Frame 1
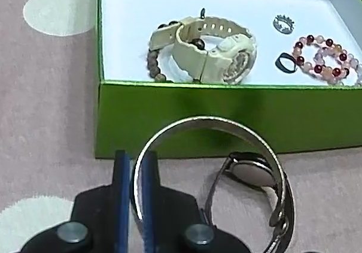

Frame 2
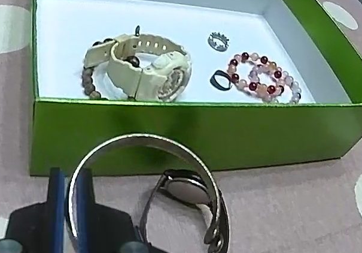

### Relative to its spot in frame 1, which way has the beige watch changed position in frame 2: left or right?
left

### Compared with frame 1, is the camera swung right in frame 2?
yes

